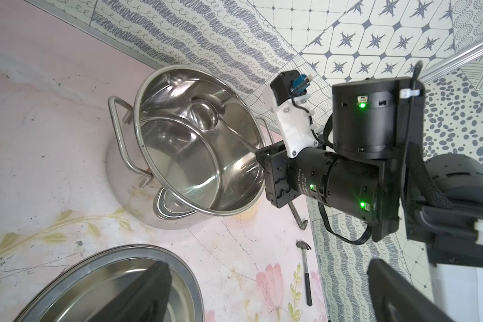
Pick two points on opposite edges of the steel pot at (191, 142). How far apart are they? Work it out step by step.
Physical size ≈ 29.3 cm
Opposite edges: (183, 66), (186, 227)
Size in pixels = sqrt((186 - 183)^2 + (227 - 66)^2) = 161 px
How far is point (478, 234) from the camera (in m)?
0.14
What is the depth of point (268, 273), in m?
0.56
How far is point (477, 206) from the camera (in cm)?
14.8
